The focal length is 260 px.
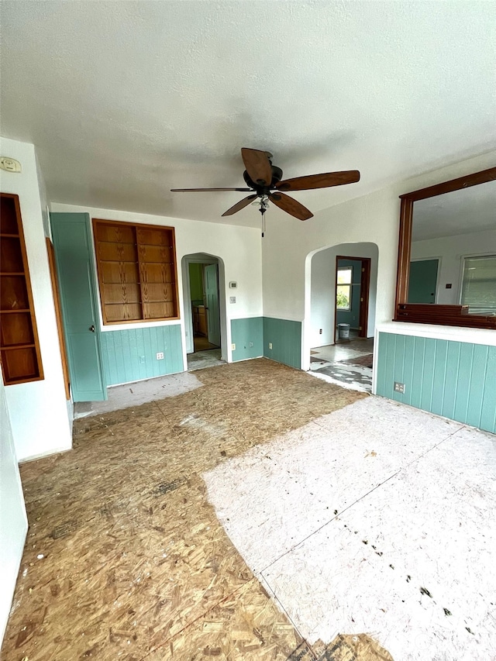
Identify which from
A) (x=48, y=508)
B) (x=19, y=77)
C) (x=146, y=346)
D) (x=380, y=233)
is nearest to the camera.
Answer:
(x=19, y=77)

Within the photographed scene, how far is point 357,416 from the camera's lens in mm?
2979

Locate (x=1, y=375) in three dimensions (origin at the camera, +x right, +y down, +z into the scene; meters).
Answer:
(-1.44, 0.26, 1.53)

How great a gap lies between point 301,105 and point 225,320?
3.77m

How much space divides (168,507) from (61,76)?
2.77 m

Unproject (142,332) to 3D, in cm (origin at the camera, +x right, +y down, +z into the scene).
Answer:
(-178, 4, 441)

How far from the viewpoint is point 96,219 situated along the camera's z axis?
393 centimetres

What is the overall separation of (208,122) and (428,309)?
9.66 feet

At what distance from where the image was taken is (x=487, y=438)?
2.49m

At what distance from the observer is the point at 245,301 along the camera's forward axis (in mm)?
5414

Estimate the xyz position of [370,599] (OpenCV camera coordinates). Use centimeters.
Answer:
(58, 128, 125)

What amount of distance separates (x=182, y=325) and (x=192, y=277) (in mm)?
3573

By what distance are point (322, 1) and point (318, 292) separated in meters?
5.00

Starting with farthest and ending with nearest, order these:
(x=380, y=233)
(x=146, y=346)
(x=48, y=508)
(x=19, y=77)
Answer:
(x=146, y=346)
(x=380, y=233)
(x=48, y=508)
(x=19, y=77)

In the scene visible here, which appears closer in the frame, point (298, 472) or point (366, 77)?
point (366, 77)

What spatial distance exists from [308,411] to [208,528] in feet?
5.98

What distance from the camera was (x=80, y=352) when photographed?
3.48 m

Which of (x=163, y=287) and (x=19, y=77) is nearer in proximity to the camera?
(x=19, y=77)

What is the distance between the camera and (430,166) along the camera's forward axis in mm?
2760

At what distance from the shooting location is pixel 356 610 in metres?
1.21

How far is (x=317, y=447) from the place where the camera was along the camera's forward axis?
7.94 feet

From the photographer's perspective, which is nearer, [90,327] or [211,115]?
[211,115]

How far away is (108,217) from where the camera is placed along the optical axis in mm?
4016
